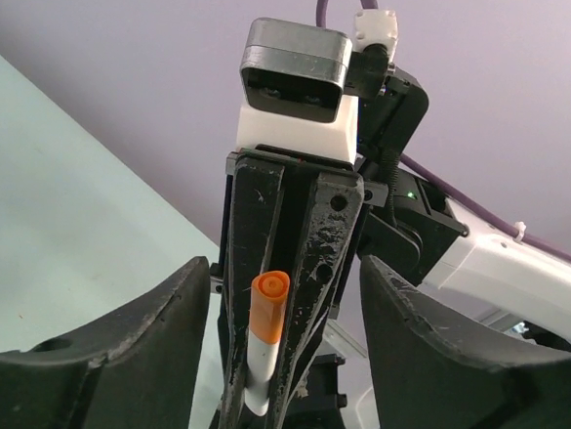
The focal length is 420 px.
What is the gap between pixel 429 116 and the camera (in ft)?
2.00

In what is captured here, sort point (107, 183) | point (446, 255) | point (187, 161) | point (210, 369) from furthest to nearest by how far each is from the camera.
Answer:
point (187, 161) → point (107, 183) → point (210, 369) → point (446, 255)

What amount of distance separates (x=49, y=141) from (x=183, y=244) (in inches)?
9.20

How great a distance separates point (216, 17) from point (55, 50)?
265 millimetres

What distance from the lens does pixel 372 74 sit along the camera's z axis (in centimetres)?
18.5

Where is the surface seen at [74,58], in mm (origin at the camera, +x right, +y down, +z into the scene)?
(-325, -241, 649)

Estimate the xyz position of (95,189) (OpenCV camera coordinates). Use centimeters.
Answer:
(-26.4, -3.5, 58.5)

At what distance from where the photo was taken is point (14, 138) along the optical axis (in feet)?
1.77

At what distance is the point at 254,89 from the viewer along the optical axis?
0.18 m

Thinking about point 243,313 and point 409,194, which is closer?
point 243,313

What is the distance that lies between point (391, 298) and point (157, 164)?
65.3 centimetres

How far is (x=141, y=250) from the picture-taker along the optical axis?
573mm

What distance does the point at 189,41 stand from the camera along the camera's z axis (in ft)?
2.01

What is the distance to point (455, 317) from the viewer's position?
0.09 metres

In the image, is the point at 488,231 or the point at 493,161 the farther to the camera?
the point at 493,161

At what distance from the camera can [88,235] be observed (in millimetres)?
525

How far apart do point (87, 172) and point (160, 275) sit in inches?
7.11

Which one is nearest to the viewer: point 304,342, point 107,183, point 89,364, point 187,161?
point 89,364

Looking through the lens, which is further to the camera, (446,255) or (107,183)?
(107,183)

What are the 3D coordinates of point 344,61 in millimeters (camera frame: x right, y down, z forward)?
(23, -59, 161)

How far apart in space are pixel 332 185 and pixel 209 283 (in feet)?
0.23

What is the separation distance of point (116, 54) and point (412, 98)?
540mm

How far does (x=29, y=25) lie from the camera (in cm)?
63.9
